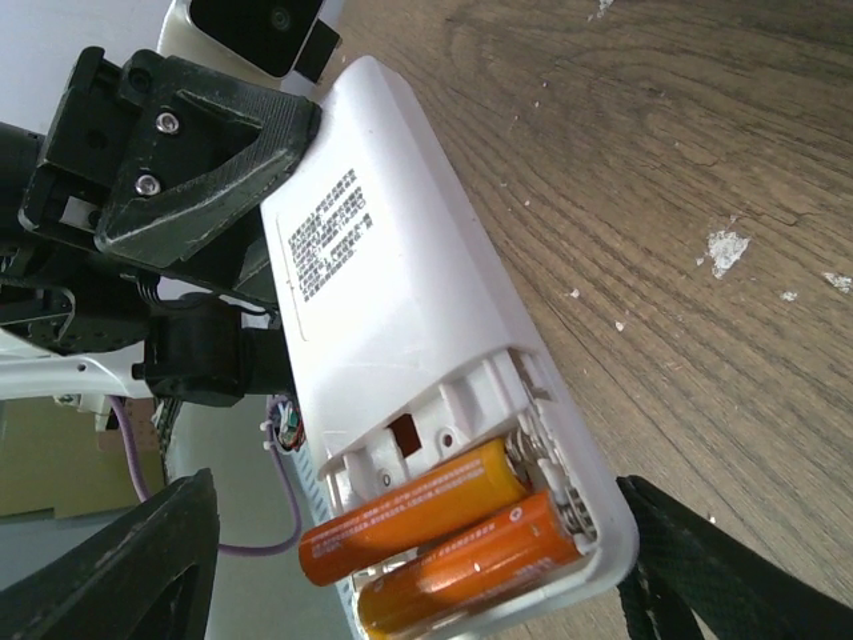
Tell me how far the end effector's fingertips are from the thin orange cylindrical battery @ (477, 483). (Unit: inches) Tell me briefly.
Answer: The distance separating the thin orange cylindrical battery @ (477, 483) from the fingertips is 0.8 in.
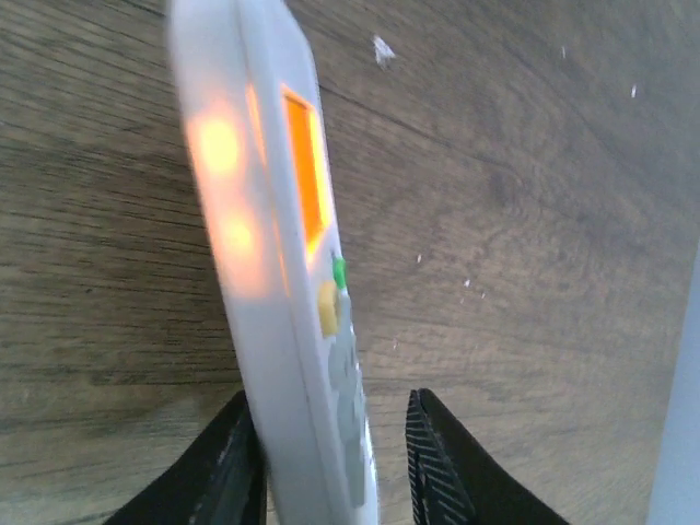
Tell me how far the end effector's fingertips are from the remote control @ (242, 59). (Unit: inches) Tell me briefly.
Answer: The distance separating the remote control @ (242, 59) from the fingertips is 2.9 in.
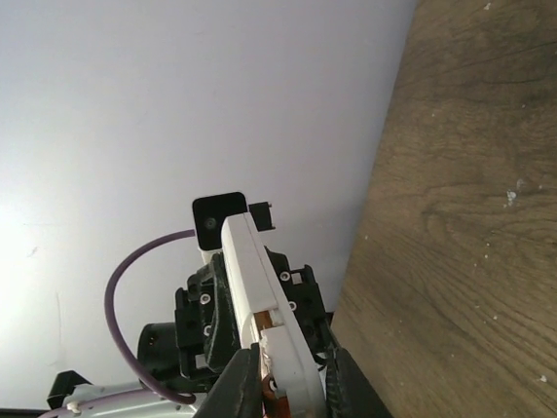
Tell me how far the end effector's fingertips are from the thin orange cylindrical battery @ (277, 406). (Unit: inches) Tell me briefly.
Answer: The distance separating the thin orange cylindrical battery @ (277, 406) from the fingertips is 0.5 in.
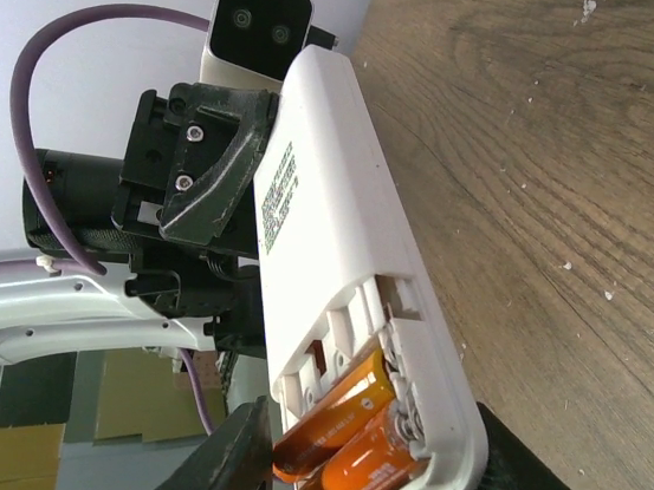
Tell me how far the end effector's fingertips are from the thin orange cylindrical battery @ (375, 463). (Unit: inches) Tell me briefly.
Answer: The distance separating the thin orange cylindrical battery @ (375, 463) from the fingertips is 0.9 in.
